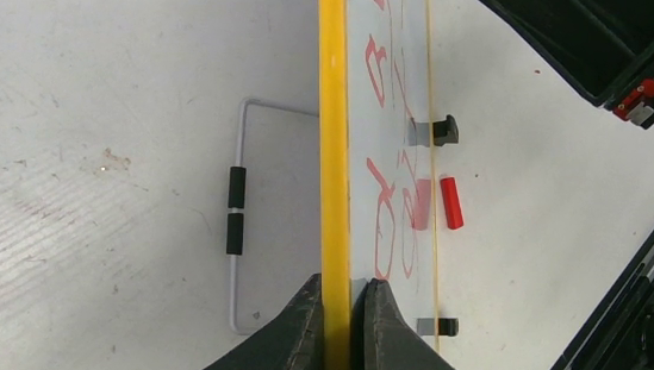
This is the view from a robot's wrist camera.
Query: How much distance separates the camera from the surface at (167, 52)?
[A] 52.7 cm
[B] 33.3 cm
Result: [B] 33.3 cm
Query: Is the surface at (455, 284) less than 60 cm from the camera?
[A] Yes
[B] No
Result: [A] Yes
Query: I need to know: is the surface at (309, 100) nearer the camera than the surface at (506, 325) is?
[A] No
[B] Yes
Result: [B] Yes
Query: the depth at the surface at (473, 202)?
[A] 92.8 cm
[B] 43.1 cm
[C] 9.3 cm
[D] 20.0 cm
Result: [B] 43.1 cm
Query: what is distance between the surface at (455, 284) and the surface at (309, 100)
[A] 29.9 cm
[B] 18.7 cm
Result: [B] 18.7 cm
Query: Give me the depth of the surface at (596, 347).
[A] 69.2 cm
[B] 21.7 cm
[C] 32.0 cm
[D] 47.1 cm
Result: [D] 47.1 cm
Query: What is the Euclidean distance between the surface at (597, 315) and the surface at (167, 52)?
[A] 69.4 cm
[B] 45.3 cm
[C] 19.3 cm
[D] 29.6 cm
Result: [B] 45.3 cm
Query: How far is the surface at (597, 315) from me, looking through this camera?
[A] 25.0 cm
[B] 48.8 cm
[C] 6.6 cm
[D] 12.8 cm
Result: [B] 48.8 cm
